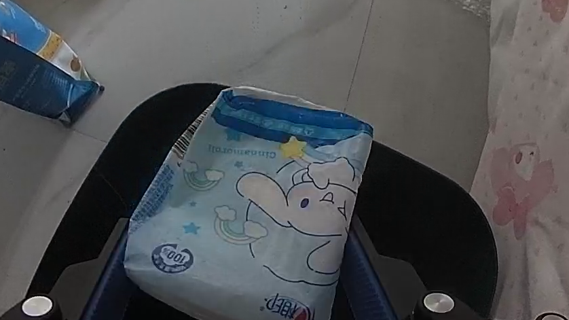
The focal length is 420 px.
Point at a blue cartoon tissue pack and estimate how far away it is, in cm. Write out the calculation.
Position in the image: (258, 220)
Edge pixels: (147, 189), (348, 237)
Size in the image = √((348 - 147)² + (237 - 189)²) = 207 px
Actual size ≈ 5.8 cm
Depth = focal length · actual size / size in the image = 420 · 5.8 / 207 = 11.8 cm
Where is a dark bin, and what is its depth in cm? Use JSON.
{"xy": [442, 255], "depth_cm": 18.5}
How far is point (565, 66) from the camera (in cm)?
14.5
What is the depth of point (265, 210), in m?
0.110
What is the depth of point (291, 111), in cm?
13.2
